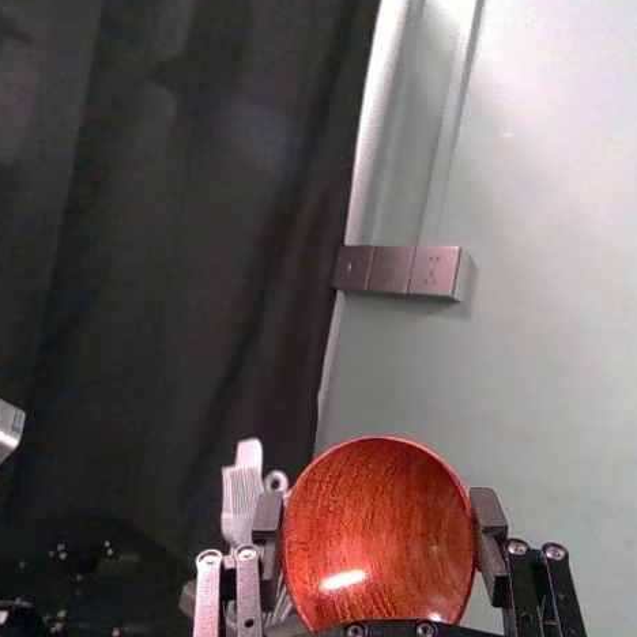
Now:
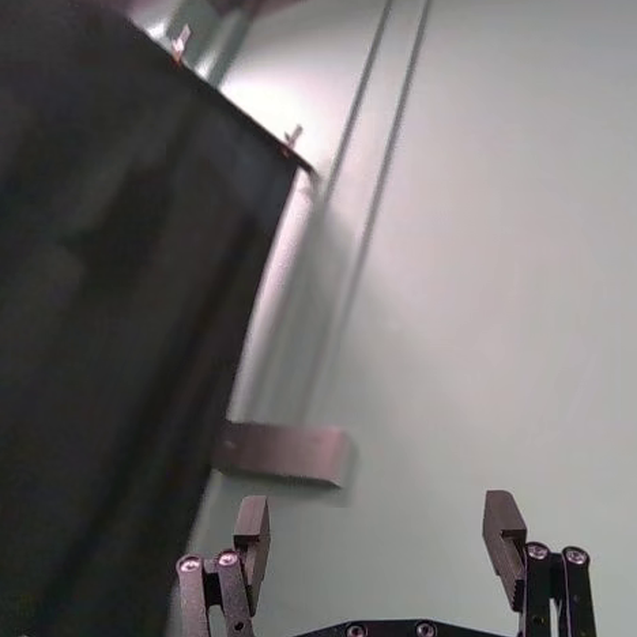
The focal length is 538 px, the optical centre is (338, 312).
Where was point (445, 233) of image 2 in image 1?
[570, 16]
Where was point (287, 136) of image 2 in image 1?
out of view
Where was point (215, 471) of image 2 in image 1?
[340, 293]
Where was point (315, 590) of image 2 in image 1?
[443, 390]
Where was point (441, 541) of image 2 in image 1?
[564, 346]
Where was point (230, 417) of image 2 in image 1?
[348, 240]
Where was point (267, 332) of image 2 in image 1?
[373, 152]
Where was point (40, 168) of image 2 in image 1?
[127, 2]
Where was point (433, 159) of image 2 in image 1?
out of view
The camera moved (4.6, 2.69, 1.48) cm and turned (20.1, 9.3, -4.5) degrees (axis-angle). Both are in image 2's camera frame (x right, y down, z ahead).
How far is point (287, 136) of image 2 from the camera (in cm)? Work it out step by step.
Match in image 1: out of view, so can't triangulate
Depth by eye ≈ 131.9 cm
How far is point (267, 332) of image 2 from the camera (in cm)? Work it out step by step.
Match in image 1: (373, 152)
Lens distortion: small
Corrected for the turn = (373, 152) rotated by (-20.1, -9.3, 4.5) degrees = (290, 345)
Disparity in x = 290 - 267 = 23 px
Pixels from centre = 290 - 338 = -48 px
Depth = (focal length · move right - pixels from centre · move ahead) / disparity = (538 · 4.6 - (-48) · 1.48) / 23 = (2474.8 - (-71.04)) / 23 = 2545.84 / 23 = 110.7 cm
